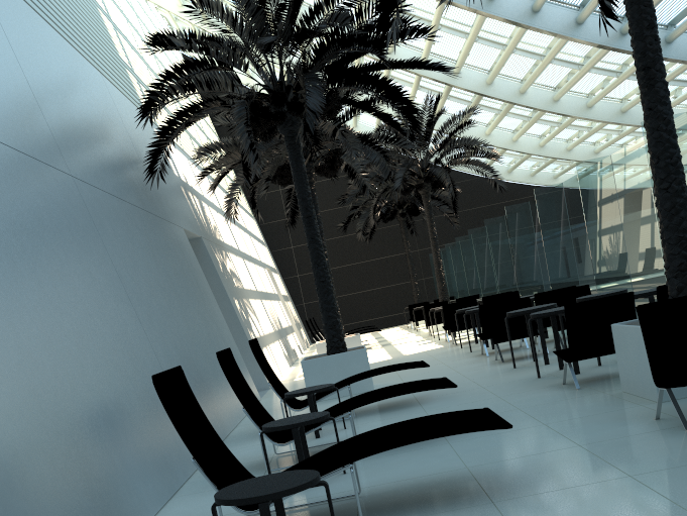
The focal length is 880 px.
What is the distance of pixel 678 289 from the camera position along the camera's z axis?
7851mm

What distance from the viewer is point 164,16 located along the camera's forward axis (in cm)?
3736

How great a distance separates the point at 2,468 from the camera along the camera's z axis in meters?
4.60

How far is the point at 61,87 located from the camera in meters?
10.9

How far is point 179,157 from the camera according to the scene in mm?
20101

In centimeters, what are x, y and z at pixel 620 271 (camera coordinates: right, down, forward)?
(402, 22, 1307)

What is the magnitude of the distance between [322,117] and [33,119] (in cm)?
567

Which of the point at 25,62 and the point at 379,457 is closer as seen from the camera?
the point at 379,457

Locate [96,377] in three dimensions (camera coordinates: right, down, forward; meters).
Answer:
(-1.98, 0.94, 6.94)

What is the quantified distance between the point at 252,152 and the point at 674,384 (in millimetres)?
6897

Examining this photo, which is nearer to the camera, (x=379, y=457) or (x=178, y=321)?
(x=379, y=457)

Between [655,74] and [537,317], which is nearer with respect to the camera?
[655,74]

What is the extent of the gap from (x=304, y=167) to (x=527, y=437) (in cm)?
768

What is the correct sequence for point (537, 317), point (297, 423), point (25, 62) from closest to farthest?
point (297, 423)
point (25, 62)
point (537, 317)

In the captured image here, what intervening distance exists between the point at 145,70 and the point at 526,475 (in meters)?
17.9

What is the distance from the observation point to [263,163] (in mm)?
17808

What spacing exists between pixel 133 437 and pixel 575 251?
10593 millimetres

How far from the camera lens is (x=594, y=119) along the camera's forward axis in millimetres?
25857

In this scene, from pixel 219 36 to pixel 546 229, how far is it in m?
6.41

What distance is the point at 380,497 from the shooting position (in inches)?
229

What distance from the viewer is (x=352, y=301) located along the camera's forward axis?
1506 inches

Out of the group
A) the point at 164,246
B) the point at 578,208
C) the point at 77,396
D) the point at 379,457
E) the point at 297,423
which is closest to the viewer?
the point at 77,396

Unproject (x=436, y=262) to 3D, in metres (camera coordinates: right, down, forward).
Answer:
(2.78, 0.16, 26.89)
